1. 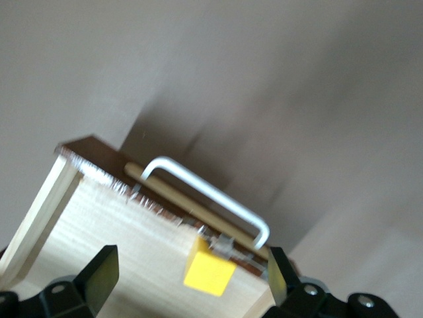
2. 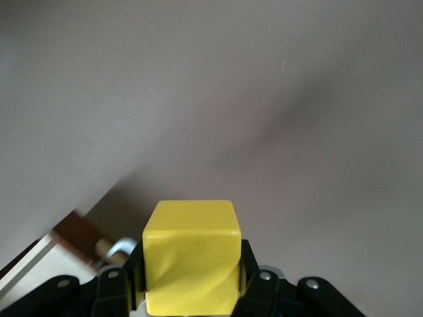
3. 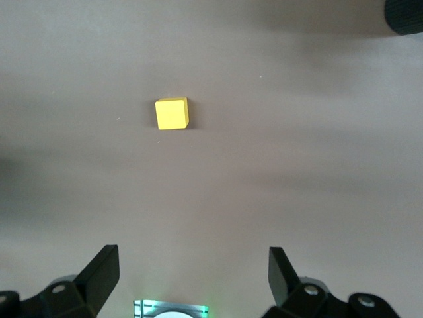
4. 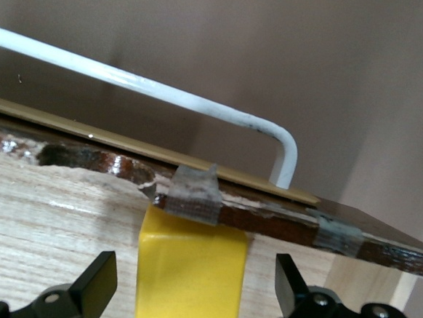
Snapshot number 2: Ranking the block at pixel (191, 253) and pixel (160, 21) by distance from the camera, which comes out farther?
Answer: pixel (160, 21)
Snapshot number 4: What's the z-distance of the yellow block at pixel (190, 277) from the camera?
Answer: 132 mm
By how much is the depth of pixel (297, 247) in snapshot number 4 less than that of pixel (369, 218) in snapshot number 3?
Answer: 374 mm
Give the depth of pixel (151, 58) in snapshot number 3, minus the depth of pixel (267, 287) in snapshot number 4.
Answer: 267 mm
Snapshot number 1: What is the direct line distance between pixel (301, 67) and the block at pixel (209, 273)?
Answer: 312 mm
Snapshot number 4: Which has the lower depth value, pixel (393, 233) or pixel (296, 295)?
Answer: pixel (296, 295)
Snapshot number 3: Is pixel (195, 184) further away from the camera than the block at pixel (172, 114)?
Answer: yep
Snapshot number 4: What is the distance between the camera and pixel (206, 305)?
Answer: 137 mm
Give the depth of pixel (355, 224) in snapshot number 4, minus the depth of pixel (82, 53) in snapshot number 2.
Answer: -311 mm
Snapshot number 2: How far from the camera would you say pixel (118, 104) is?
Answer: 460 mm
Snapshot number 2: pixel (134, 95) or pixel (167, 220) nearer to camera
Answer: pixel (167, 220)
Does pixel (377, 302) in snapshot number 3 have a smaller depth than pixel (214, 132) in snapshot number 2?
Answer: yep
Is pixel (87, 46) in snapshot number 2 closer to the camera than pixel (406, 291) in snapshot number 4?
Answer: nope
